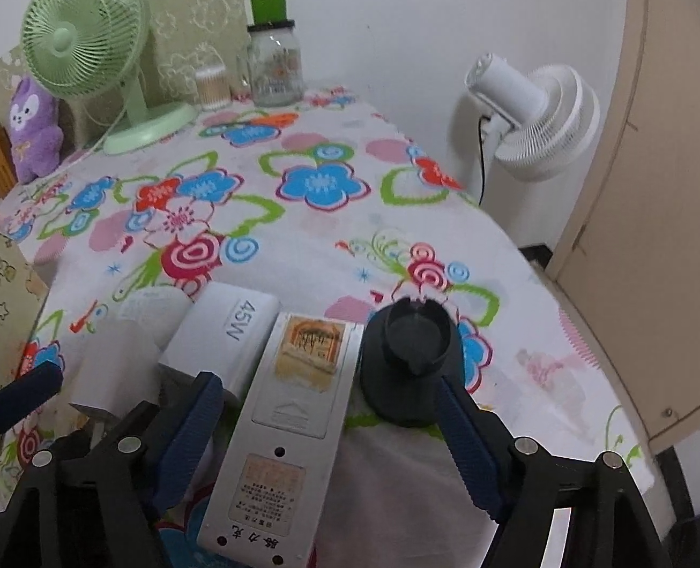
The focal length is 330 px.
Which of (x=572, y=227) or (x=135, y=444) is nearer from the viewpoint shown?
(x=135, y=444)

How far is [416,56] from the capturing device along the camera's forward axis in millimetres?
564

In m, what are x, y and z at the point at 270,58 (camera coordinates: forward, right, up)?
(0.393, -0.109, 0.333)

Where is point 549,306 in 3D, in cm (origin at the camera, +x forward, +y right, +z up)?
(19.3, 13.4, -1.4)

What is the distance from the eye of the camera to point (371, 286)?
202 mm

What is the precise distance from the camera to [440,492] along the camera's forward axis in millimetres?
121

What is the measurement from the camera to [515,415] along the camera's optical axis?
0.475 feet

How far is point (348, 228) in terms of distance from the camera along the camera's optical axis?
0.240 m

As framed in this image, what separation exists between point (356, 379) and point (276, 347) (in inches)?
1.70

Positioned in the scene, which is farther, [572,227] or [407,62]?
[572,227]

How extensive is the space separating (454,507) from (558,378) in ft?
0.309

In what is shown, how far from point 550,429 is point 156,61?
0.723 m

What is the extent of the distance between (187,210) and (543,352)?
0.955 ft

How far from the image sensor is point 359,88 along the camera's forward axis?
59.3 cm

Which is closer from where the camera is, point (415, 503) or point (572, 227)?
point (415, 503)

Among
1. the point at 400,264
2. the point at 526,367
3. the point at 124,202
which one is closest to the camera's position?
the point at 526,367

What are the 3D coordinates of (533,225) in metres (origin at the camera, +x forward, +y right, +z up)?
(1.078, 0.683, 0.217)

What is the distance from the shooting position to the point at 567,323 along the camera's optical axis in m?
0.183

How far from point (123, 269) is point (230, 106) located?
39.1 centimetres

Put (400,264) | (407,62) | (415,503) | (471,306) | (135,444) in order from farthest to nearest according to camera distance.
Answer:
(407,62) > (400,264) > (471,306) > (415,503) > (135,444)

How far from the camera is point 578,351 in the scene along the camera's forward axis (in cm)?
16.8

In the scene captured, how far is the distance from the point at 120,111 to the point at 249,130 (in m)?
0.345

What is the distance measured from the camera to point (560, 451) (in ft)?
0.421
